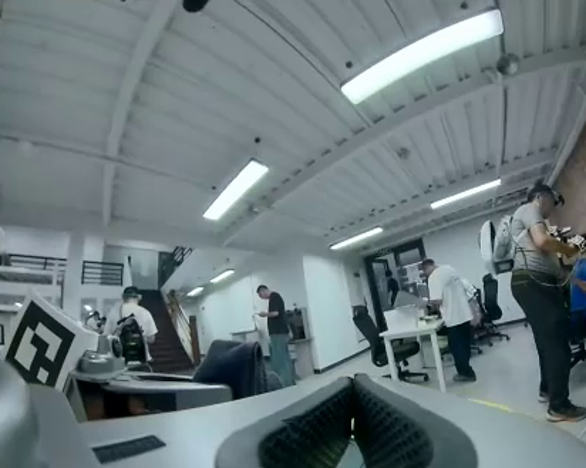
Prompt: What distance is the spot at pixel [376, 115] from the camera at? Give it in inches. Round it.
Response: Approximately 86 inches.

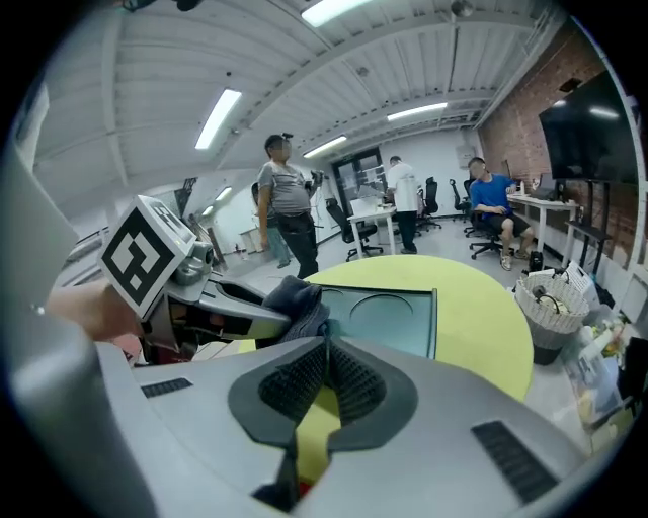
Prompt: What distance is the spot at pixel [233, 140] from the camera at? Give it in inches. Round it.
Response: Approximately 89 inches.

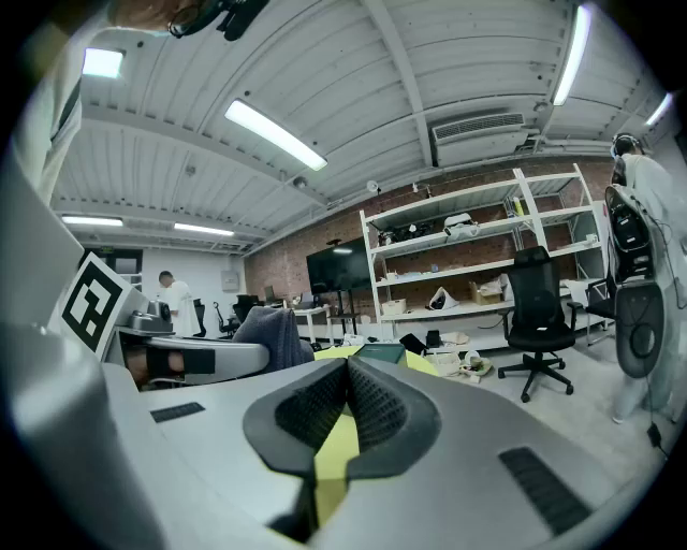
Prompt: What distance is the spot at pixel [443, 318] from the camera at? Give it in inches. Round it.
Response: Approximately 87 inches.

